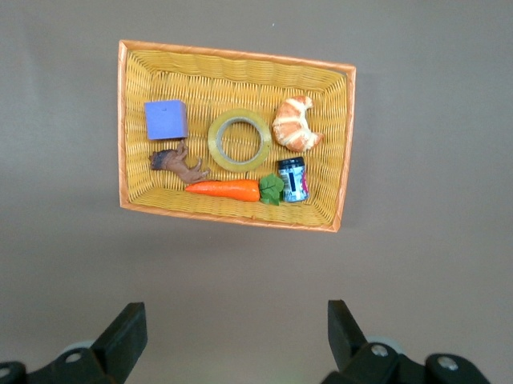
I want to know how far the purple block is from the camera. (in metres)
Answer:
0.521 m
For the tape, is its width over 0.053 m? Reply YES or NO.
Answer:
YES
The purple block width? (in metres)
Answer:
0.066 m
Estimate the true distance between the yellow basket at column 216, row 82 and the purple block at column 166, row 116. (in metres)
Answer:
0.120 m
Am I right that the yellow basket is wider than 0.55 m? Reply YES or NO.
Answer:
NO
